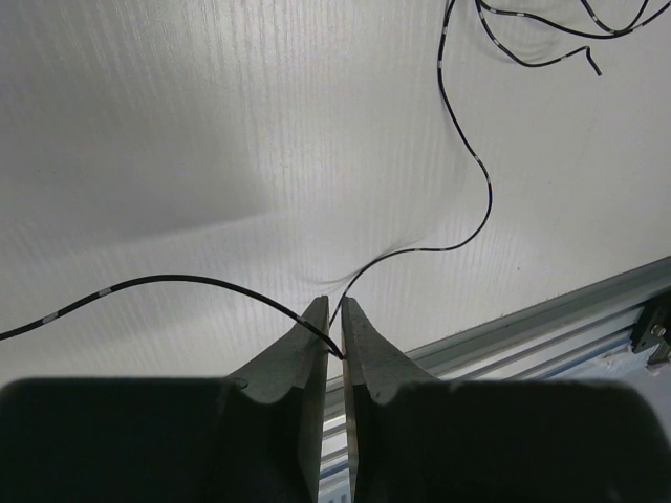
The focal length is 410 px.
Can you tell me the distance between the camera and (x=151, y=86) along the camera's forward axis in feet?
0.459

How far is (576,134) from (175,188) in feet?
0.719

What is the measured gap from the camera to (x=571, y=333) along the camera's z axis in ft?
1.176

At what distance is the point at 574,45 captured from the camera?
0.195m

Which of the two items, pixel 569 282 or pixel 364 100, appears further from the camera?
pixel 569 282

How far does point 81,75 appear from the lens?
0.131 metres

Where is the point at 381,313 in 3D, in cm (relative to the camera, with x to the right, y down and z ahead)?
(3.5, 3.0, 24.6)

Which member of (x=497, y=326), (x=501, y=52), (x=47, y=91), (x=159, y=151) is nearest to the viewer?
(x=47, y=91)

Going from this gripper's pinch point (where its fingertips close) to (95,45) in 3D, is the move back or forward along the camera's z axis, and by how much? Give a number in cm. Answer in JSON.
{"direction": "back", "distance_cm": 2.1}

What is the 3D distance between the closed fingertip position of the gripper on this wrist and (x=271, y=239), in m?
0.054

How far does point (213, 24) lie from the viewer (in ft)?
0.449

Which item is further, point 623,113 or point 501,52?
point 623,113

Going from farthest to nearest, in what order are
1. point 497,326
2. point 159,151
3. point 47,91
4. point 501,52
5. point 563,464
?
1. point 497,326
2. point 501,52
3. point 159,151
4. point 47,91
5. point 563,464

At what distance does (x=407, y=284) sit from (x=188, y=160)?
0.463 ft

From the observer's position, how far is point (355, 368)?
0.083 metres

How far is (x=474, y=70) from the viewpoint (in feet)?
0.598

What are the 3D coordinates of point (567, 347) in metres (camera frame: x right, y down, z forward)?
(0.226, 0.077, 0.368)

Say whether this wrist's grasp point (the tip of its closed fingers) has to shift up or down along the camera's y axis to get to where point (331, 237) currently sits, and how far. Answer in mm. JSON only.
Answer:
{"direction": "up", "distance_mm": 30}

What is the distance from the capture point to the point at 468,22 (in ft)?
0.555

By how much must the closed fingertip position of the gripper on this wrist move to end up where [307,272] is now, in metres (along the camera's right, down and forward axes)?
(-0.006, -0.012, 0.059)

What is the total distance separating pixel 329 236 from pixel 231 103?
0.253 ft

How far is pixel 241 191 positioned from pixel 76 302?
0.082 m

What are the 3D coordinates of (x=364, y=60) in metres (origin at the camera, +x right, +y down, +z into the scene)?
(0.017, -0.081, 0.162)

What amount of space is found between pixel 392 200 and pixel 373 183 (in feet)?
0.052

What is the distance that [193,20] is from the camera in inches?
5.28

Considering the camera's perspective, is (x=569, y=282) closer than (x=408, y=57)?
No

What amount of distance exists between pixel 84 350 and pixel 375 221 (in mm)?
147
